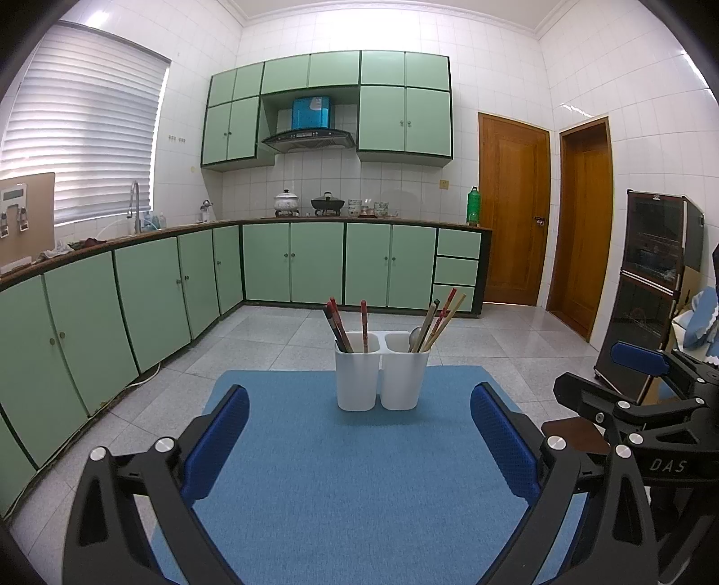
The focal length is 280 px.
Input: I need the depth offset of the spot at (374, 427) relative to the plain blue mat located at (359, 472), please.
Output: 0.09 m
Input: Is the spot at (255, 150) nearer to the camera than the spot at (161, 435), or the other way round?
Output: the spot at (161, 435)
Input: Need to know if the spot at (470, 214) is further from the camera than the spot at (550, 355).
Output: yep
Input: The spot at (237, 138): less than 3 m from camera?
Output: yep
